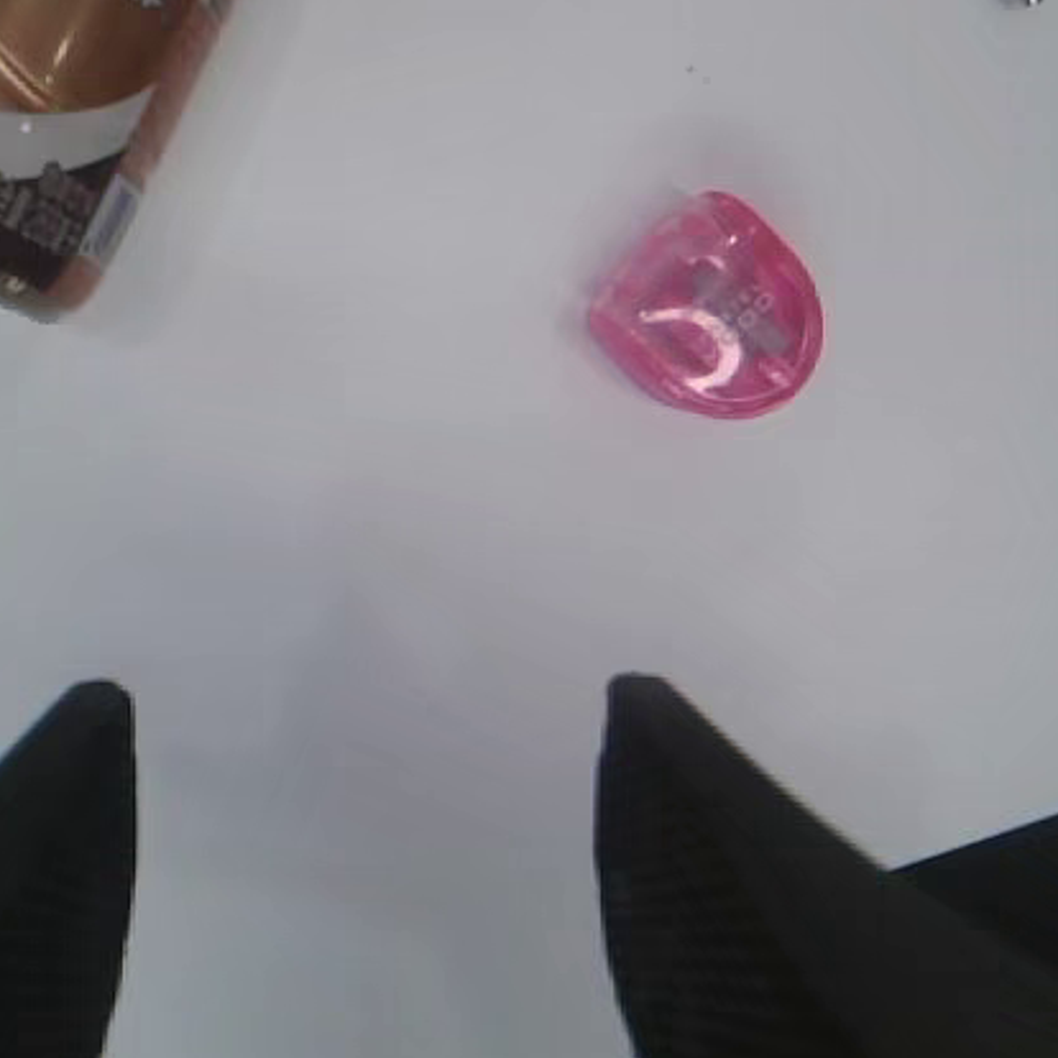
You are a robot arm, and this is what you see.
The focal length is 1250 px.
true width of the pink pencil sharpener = 42 millimeters
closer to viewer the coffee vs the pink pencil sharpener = the coffee
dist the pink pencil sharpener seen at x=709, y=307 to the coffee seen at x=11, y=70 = 134 millimeters
